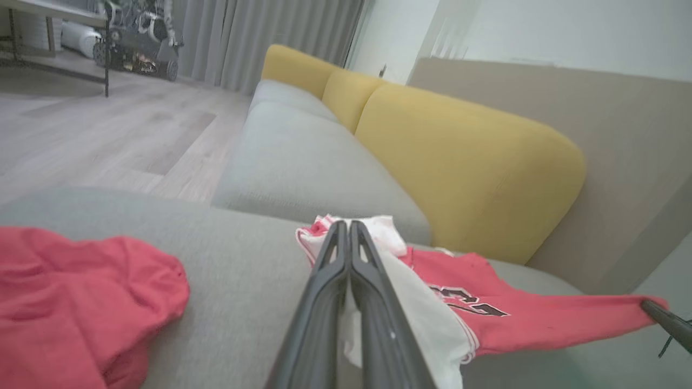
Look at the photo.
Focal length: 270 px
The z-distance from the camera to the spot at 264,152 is 27.5 inches.
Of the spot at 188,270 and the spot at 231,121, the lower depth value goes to the spot at 188,270.
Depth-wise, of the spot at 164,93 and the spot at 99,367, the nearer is the spot at 99,367.
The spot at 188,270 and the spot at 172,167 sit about 43.6 inches from each other.
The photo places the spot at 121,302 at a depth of 7.2 inches.
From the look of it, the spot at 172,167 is 45.7 inches from the camera.
